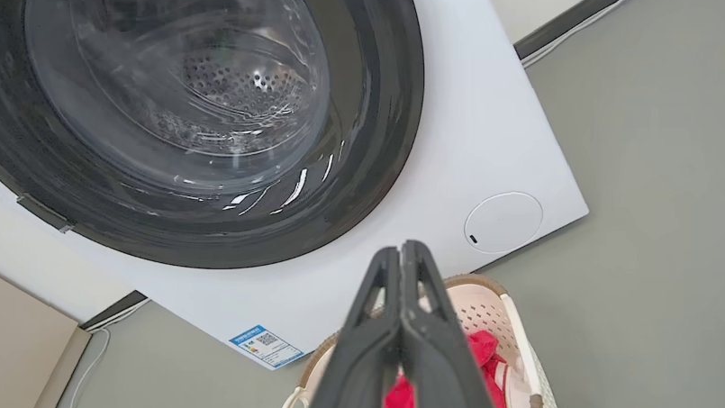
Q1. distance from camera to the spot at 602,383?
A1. 487 mm

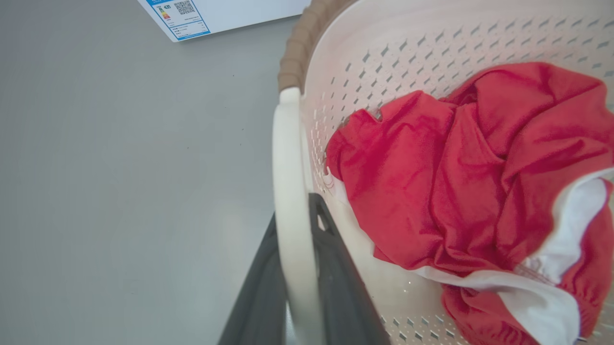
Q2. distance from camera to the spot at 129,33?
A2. 276 mm

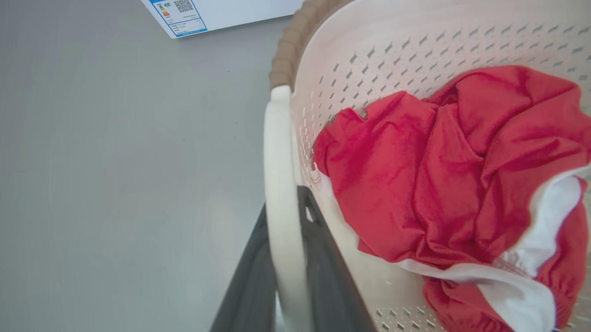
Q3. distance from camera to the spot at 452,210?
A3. 180 mm

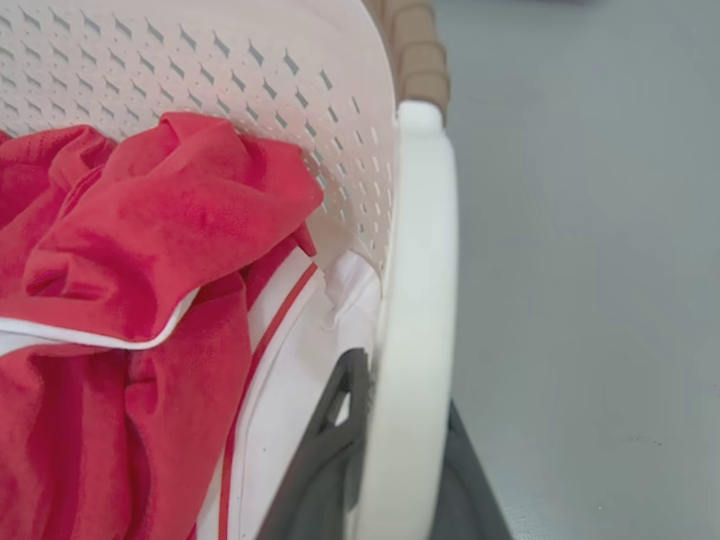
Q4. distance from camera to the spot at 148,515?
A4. 162 mm

